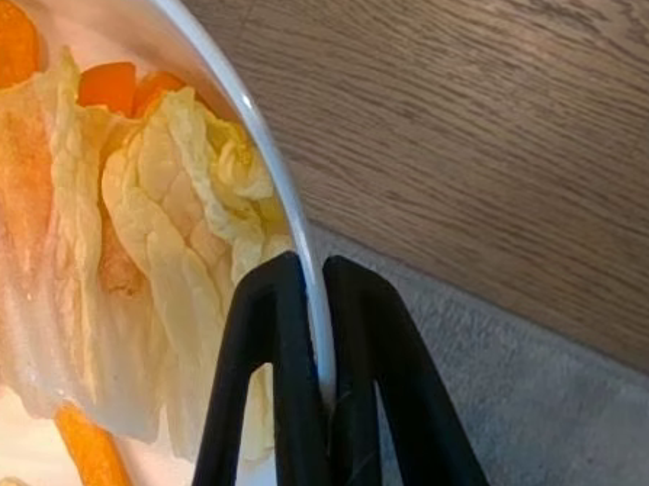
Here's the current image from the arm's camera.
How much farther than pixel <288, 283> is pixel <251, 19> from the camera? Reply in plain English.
It's 63.3 centimeters farther away.

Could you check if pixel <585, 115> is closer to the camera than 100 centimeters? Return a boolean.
true

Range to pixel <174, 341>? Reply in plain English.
13.4 centimeters or so.

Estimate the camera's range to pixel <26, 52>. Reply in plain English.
It's about 13.1 centimeters away.

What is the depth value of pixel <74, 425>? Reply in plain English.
That's 14.1 centimeters.

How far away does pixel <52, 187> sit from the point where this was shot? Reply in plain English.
Somewhere near 12.9 centimeters.

